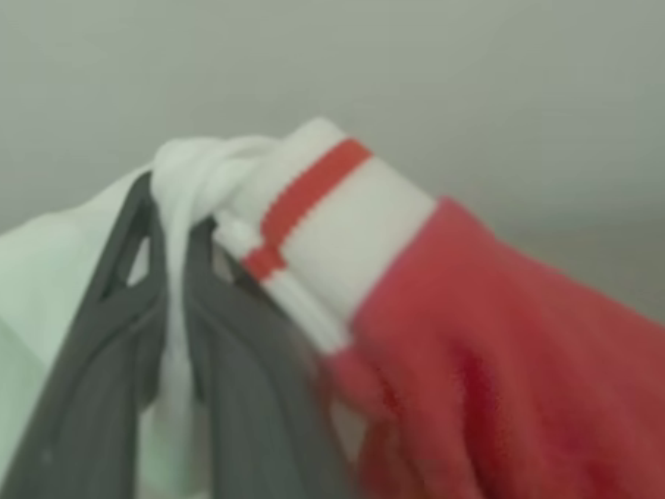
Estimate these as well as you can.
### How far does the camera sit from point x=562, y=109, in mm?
559

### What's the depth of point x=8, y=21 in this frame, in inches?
15.4

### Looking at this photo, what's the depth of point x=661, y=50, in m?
0.554

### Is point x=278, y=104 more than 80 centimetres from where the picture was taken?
nope

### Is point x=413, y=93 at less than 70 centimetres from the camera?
yep

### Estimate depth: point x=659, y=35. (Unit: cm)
54.6

